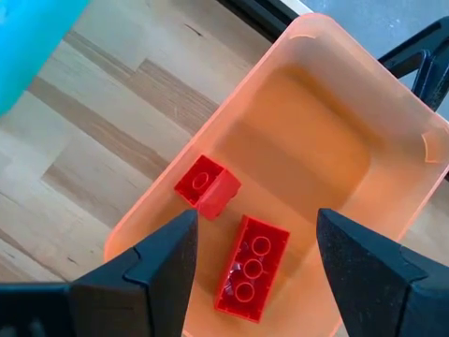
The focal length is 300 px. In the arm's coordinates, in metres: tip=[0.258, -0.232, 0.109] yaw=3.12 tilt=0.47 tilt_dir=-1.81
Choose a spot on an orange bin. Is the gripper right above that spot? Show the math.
Orange bin: pixel (326, 139)
Spot straight below the gripper: (228, 210)
Gap right in the picture ≈ 0.078 m
Gap up in the picture ≈ 0.056 m
Picture right, in the arm's axes = (cos(yaw), sin(yaw)) = (cos(3.12), sin(3.12)) = (-1.000, 0.022)
Picture up, in the arm's axes = (-sin(yaw), cos(yaw)) = (-0.022, -1.000)
Move = gap right · picture right + gap up · picture up = 0.078 · (-1.000, 0.022) + 0.056 · (-0.022, -1.000) = (-0.079, -0.054) m
New position = tip + move = (0.258, -0.232) + (-0.079, -0.054) = (0.179, -0.286) m
Distance to move = √((-0.079)² + (-0.054)²) = 0.096 m
Lined up (within 0.02 m)? 0.096 ≥ 0.02, so no
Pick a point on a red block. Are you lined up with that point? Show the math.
Red block: pixel (260, 242)
Spot straight below the gripper: (228, 210)
Gap right in the picture ≈ 0.019 m
Gap up in the picture ≈ -0.022 m
Picture right, in the arm's axes = (cos(yaw), sin(yaw)) = (cos(3.12), sin(3.12)) = (-1.000, 0.022)
Picture up, in the arm's axes = (-sin(yaw), cos(yaw)) = (-0.022, -1.000)
Move = gap right · picture right + gap up · picture up = 0.019 · (-1.000, 0.022) + (-0.022) · (-0.022, -1.000) = (-0.019, 0.022) m
New position = tip + move = (0.258, -0.232) + (-0.019, 0.022) = (0.239, -0.210) m
Distance to move = √((-0.019)² + 0.022²) = 0.029 m
Lined up (within 0.02 m)? 0.029 ≥ 0.02, so no
